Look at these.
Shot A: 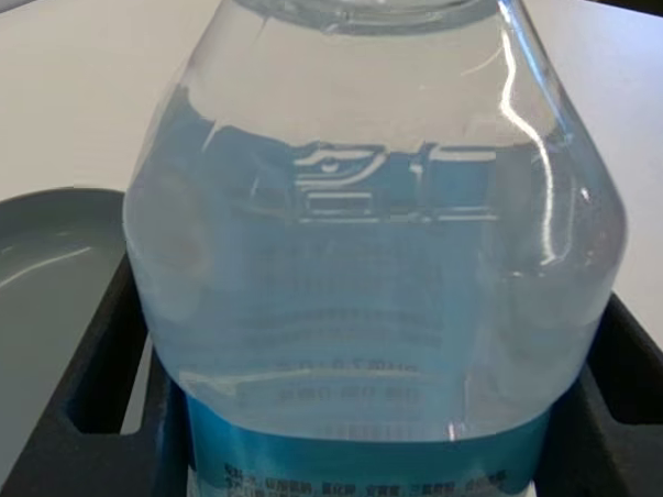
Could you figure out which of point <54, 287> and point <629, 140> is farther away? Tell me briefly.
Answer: Probably point <629, 140>.
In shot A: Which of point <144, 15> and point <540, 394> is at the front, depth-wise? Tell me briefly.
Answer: Point <540, 394> is nearer the lens.
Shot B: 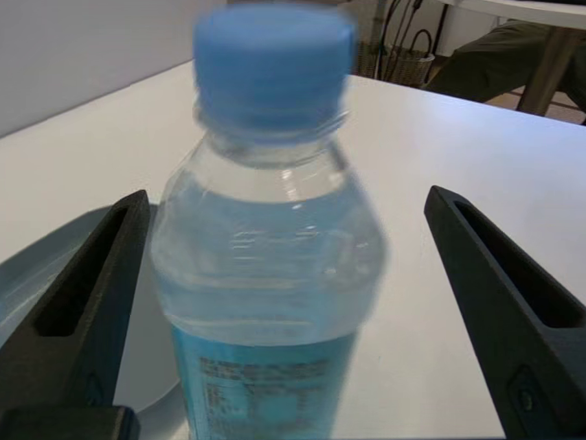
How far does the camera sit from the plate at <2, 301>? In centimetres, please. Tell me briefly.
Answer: Approximately 21.7 cm.
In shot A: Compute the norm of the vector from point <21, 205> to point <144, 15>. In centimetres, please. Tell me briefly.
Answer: They're about 24.0 cm apart.
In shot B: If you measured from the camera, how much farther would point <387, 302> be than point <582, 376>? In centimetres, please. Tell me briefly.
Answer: Around 18.8 cm, I think.
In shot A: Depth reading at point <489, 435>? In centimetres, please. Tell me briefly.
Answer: The camera is 7.7 cm from point <489, 435>.
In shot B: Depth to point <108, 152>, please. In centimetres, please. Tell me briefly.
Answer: Around 38.0 cm.
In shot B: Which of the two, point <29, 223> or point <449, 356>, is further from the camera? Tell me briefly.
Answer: My answer is point <29, 223>.
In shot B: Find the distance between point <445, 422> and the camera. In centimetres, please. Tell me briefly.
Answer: I'd estimate 20.0 cm.
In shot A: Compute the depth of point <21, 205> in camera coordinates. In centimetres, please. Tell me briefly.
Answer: It's about 25.4 cm away.
